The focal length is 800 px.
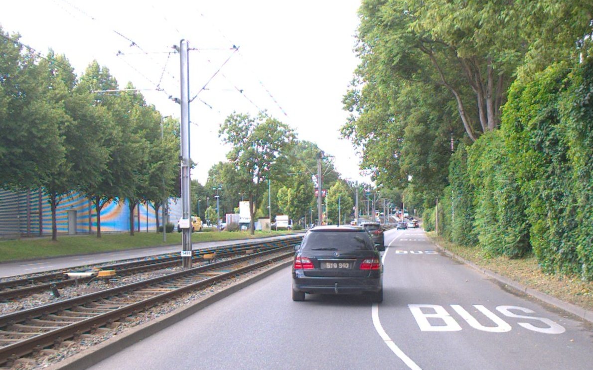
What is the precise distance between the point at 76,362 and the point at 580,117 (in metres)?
10.9

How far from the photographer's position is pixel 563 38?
1502 centimetres

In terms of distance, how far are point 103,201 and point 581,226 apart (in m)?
55.1

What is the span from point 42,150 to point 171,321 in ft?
123

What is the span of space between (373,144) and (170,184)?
75.8 ft

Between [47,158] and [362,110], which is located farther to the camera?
[362,110]

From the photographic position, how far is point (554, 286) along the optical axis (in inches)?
670

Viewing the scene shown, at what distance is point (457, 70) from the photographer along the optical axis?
38.6m

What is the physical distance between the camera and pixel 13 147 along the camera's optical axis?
46402 millimetres

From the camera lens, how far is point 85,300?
50.6 feet

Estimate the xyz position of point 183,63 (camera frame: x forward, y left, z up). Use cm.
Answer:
(2806, 387, 396)

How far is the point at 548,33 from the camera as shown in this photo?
1475 centimetres

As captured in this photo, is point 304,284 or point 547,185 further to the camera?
point 547,185

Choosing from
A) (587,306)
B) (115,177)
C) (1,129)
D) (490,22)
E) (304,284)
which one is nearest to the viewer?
(490,22)

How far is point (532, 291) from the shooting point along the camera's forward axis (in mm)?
17707

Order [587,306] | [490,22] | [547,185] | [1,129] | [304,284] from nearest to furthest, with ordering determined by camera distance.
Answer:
[490,22] < [587,306] < [304,284] < [547,185] < [1,129]

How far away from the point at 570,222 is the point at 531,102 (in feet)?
9.53

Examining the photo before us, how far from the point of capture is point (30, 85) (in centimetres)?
4667

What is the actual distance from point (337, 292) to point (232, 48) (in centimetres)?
1537

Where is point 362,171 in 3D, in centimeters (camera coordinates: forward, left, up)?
(6605, -544, 109)

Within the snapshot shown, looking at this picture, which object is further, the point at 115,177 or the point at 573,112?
the point at 115,177

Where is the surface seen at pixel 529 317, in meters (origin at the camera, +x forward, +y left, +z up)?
(13.15, -3.88, -2.09)

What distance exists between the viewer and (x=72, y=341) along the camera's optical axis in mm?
10074
